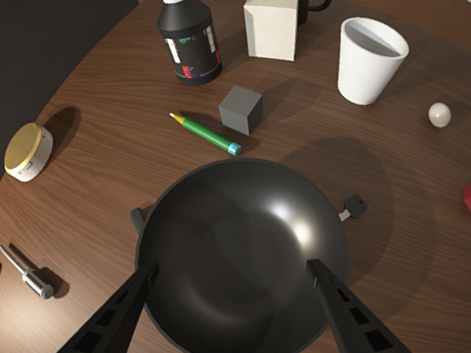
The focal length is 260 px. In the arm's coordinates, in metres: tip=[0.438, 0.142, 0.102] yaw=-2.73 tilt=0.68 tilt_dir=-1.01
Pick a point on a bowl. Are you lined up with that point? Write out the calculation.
Bowl: at (241, 262)
Going straight down, the gripper lands at: (247, 276)
Error right in the picture ≈ -0.005 m
Error up in the picture ≈ 0.013 m
Picture right, in the arm's axes = (cos(yaw), sin(yaw)) = (cos(-2.73), sin(-2.73)) = (-0.916, -0.400)
Picture up, in the arm's axes = (-sin(yaw), cos(yaw)) = (0.400, -0.916)
Move = error right · picture right + error up · picture up = -0.005 · (-0.916, -0.400) + 0.013 · (0.400, -0.916) = (0.010, -0.010) m
Goal = tip + move = (0.438, 0.142) + (0.010, -0.010) = (0.448, 0.132) m
Distance to move = √(0.010² + (-0.010)²) = 0.014 m
Lined up (within 0.02 m)? 0.014 < 0.02, so yes
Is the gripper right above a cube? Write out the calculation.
Cube: at (242, 110)
Going straight down, the gripper lands at: (247, 276)
Error right in the picture ≈ 0.002 m
Error up in the picture ≈ 0.151 m
Picture right, in the arm's axes = (cos(yaw), sin(yaw)) = (cos(-2.73), sin(-2.73)) = (-0.916, -0.400)
Picture up, in the arm's axes = (-sin(yaw), cos(yaw)) = (0.400, -0.916)
Move = error right · picture right + error up · picture up = 0.002 · (-0.916, -0.400) + 0.151 · (0.400, -0.916) = (0.059, -0.139) m
Goal = tip + move = (0.438, 0.142) + (0.059, -0.139) = (0.497, 0.003) m
Distance to move = √(0.059² + (-0.139)²) = 0.151 m
Lined up (within 0.02 m)? 0.151 ≥ 0.02, so no
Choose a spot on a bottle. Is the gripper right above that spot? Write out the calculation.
Bottle: at (190, 41)
Going straight down, the gripper lands at: (247, 276)
Error right in the picture ≈ -0.047 m
Error up in the picture ≈ 0.228 m
Picture right, in the arm's axes = (cos(yaw), sin(yaw)) = (cos(-2.73), sin(-2.73)) = (-0.916, -0.400)
Picture up, in the arm's axes = (-sin(yaw), cos(yaw)) = (0.400, -0.916)
Move = error right · picture right + error up · picture up = -0.047 · (-0.916, -0.400) + 0.228 · (0.400, -0.916) = (0.134, -0.190) m
Goal = tip + move = (0.438, 0.142) + (0.134, -0.190) = (0.572, -0.048) m
Distance to move = √(0.134² + (-0.190)²) = 0.232 m
Lined up (within 0.02 m)? 0.232 ≥ 0.02, so no
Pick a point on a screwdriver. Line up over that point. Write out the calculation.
Screwdriver: at (31, 278)
Going straight down, the gripper lands at: (247, 276)
Error right in the picture ≈ -0.238 m
Error up in the picture ≈ -0.020 m
Picture right, in the arm's axes = (cos(yaw), sin(yaw)) = (cos(-2.73), sin(-2.73)) = (-0.916, -0.400)
Picture up, in the arm's axes = (-sin(yaw), cos(yaw)) = (0.400, -0.916)
Move = error right · picture right + error up · picture up = -0.238 · (-0.916, -0.400) + (-0.020) · (0.400, -0.916) = (0.210, 0.114) m
Goal = tip + move = (0.438, 0.142) + (0.210, 0.114) = (0.648, 0.256) m
Distance to move = √(0.210² + 0.114²) = 0.239 m
Lined up to begin with (within 0.02 m)? 0.239 ≥ 0.02, so no
